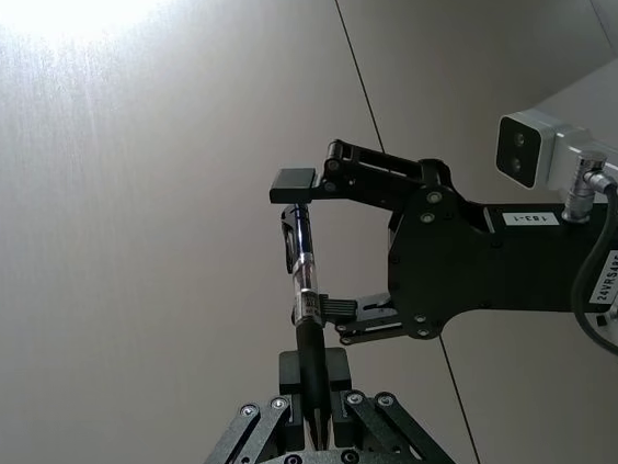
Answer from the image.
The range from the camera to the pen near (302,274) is 0.176 m.
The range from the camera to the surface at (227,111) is 0.533 m.
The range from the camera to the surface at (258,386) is 0.460 m.
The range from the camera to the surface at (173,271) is 0.451 m.
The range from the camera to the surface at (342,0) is 0.693 m.
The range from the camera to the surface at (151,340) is 0.421 m.
